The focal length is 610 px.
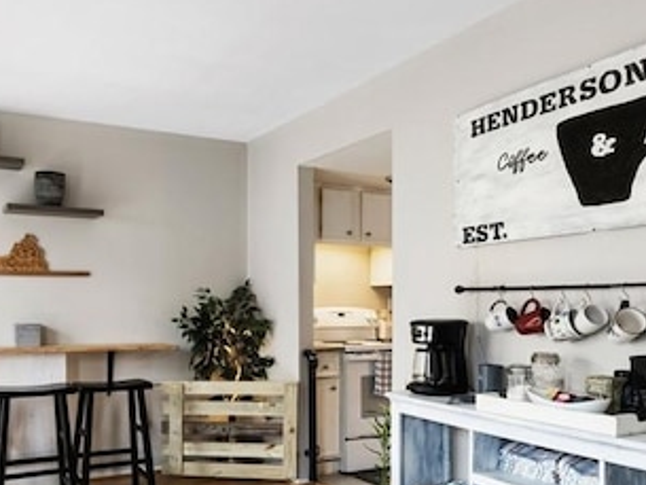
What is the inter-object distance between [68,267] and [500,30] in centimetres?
285

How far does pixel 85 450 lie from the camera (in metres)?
3.22

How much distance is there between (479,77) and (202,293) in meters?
2.41

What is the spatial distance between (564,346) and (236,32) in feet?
6.42

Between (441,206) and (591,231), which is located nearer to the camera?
(591,231)

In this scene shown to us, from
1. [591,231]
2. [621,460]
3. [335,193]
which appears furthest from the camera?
[335,193]

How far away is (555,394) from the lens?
2247 mm

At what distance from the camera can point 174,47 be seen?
306 centimetres

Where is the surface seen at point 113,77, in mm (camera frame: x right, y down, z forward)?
(-1167, -899, 3374)

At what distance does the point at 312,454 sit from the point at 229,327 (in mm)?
1042

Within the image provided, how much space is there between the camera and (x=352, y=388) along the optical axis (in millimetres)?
4432

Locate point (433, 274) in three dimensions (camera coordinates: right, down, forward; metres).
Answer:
(0.51, 0.17, 3.11)

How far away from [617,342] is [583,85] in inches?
37.3

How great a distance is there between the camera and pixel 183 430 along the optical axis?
4020mm

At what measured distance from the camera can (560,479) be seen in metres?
2.28

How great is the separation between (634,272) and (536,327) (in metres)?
0.40

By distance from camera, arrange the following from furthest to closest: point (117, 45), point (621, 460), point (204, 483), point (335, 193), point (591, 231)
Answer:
point (335, 193) → point (204, 483) → point (117, 45) → point (591, 231) → point (621, 460)

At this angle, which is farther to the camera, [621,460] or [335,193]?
[335,193]

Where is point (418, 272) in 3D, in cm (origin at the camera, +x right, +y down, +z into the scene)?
(45, 16, 319)

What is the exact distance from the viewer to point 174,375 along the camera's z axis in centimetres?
428

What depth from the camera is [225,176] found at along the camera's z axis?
4.69 m

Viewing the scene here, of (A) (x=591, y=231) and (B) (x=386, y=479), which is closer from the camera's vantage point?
(A) (x=591, y=231)

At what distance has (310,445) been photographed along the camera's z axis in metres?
4.09
